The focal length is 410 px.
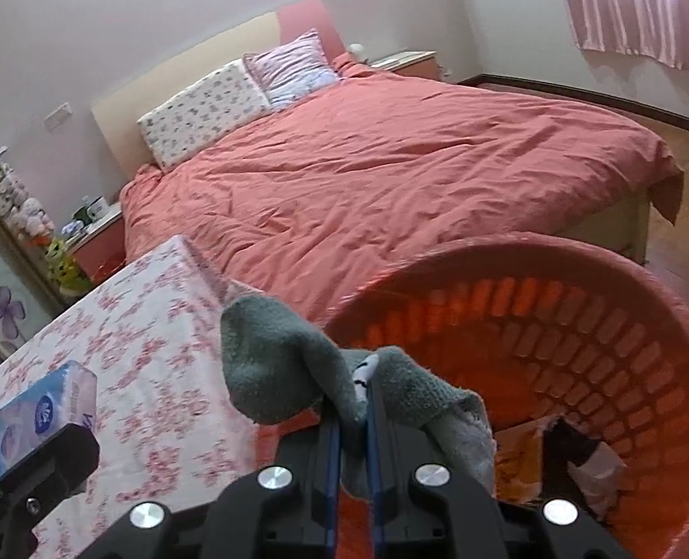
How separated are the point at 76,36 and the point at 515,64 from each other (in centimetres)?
284.7

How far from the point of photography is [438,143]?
1.067 m

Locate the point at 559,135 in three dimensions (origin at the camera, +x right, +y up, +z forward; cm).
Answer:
(52.8, 36.5, 88.1)

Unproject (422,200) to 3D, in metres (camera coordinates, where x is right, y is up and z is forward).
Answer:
(0.160, 0.166, 0.837)

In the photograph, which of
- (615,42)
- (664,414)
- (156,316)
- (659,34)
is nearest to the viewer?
(664,414)

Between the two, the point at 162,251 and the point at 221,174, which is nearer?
the point at 162,251

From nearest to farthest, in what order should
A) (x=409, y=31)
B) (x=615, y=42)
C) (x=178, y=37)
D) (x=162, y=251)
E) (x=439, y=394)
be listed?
1. (x=439, y=394)
2. (x=162, y=251)
3. (x=615, y=42)
4. (x=178, y=37)
5. (x=409, y=31)

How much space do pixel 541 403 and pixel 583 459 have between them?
8.1 cm

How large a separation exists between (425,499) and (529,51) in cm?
299.5

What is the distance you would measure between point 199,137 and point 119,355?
6.219 ft

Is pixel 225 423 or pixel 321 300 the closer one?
pixel 225 423

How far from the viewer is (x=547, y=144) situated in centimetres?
86.3

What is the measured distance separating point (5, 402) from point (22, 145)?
223.8cm

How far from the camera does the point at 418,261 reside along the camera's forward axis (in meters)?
0.303

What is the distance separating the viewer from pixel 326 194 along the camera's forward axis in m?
1.048

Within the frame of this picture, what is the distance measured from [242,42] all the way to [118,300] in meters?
2.137

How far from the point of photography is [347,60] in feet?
7.238

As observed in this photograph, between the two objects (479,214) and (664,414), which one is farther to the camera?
(479,214)

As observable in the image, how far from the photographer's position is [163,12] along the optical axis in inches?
71.95

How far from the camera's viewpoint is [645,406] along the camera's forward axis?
22.6 centimetres

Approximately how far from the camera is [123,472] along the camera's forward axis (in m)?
0.233

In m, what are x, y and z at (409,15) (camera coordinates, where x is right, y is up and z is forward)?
(0.436, 1.833, 2.412)

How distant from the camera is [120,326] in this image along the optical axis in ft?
1.266
